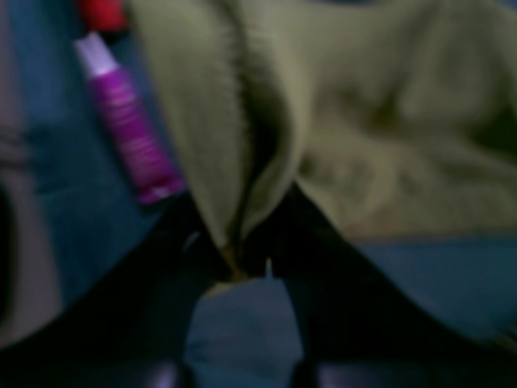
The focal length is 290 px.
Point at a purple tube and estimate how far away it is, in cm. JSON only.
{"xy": [157, 179], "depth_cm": 15.8}
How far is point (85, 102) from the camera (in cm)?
14.9
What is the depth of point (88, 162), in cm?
15.5
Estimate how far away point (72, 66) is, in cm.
14.3
